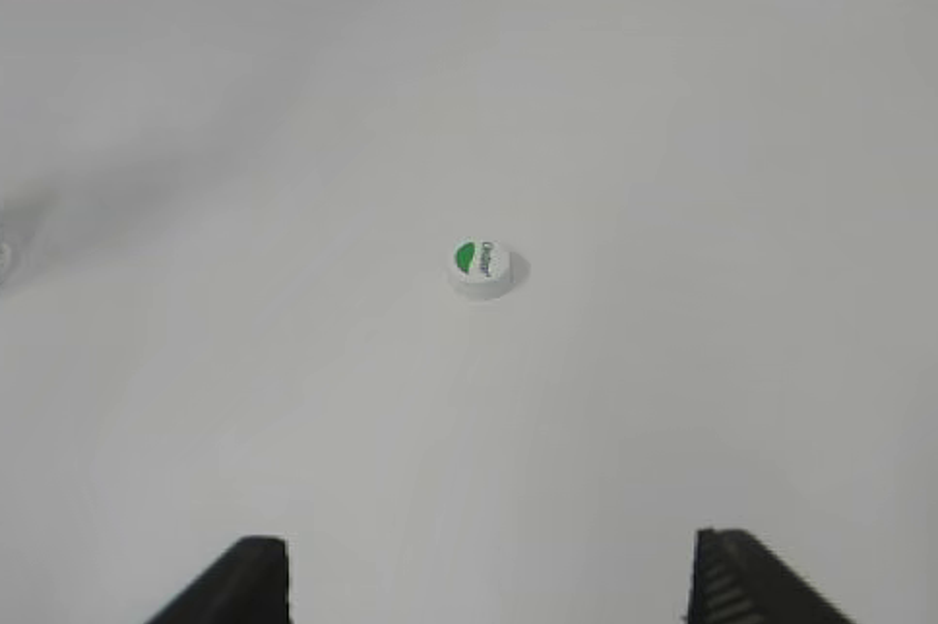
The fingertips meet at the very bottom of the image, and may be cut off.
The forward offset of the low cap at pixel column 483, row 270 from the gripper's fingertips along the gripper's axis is 0.338 m.
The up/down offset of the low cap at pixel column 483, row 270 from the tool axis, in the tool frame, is 0.056 m down.
